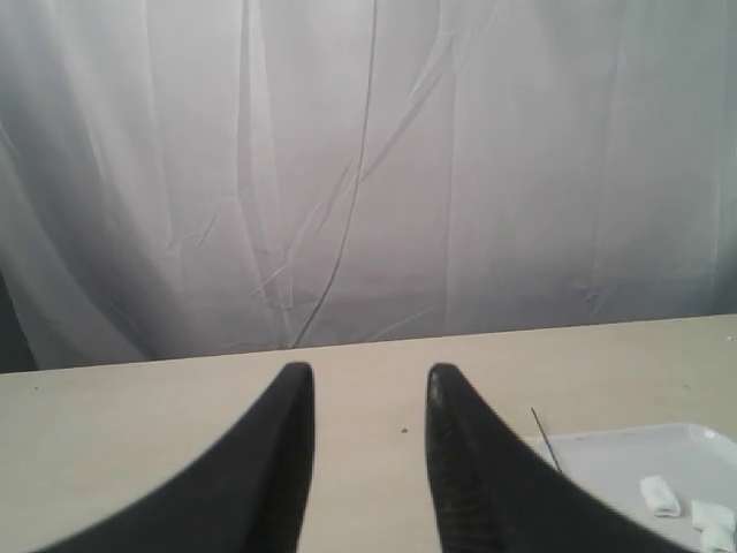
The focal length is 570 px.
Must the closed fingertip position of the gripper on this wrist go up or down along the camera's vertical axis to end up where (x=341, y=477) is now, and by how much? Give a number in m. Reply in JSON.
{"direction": "down", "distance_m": 0.156}

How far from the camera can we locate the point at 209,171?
2.495 feet

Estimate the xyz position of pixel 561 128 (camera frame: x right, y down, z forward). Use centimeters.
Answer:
(28.1, -17.7, 82.5)

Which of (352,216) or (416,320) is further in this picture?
(416,320)

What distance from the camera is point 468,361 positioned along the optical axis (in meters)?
0.685

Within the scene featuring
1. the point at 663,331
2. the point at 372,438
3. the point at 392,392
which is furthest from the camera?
the point at 663,331

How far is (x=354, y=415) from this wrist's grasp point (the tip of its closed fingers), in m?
0.464

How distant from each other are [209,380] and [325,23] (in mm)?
459

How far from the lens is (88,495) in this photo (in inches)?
17.51

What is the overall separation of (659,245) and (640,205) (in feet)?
0.265

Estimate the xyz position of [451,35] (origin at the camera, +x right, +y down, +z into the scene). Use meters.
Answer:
(0.113, -0.287, 0.759)

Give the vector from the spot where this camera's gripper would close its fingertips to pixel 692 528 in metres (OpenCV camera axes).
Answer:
(0.237, 0.172, 0.299)

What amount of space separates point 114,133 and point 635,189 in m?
0.752

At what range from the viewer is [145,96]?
72.4 centimetres

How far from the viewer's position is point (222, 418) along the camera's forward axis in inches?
21.79

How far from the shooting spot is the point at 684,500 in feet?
1.471

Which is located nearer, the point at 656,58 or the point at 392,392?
the point at 392,392

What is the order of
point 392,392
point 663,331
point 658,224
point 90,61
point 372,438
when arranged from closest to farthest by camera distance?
point 372,438 → point 392,392 → point 90,61 → point 663,331 → point 658,224

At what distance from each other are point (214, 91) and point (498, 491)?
0.730 metres

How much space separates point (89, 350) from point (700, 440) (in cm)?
79.4

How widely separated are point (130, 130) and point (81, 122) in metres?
0.061

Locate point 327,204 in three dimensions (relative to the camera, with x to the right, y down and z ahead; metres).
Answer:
(-0.056, -0.065, 0.798)

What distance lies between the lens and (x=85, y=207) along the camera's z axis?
0.771 m

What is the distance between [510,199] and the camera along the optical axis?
2.773ft

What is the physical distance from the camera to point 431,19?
2.451 feet

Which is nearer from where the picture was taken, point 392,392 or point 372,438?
point 372,438

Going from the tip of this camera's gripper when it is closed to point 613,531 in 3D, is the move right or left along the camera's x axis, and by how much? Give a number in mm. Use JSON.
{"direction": "right", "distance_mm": 25}
